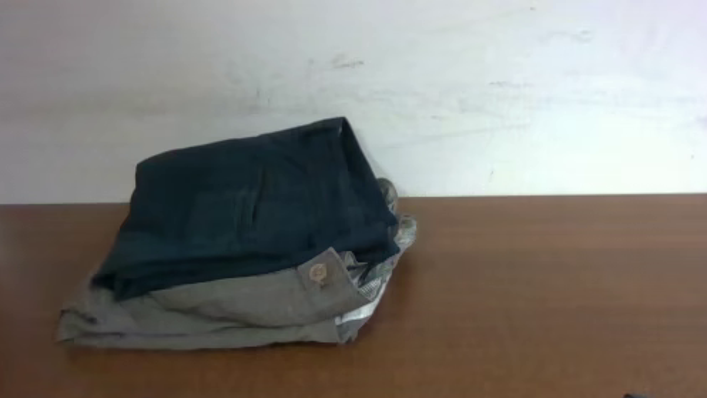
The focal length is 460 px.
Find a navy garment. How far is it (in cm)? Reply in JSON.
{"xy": [245, 204], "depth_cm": 44.2}
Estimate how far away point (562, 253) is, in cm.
49.0
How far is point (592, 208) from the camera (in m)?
0.58
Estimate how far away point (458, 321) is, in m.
0.39
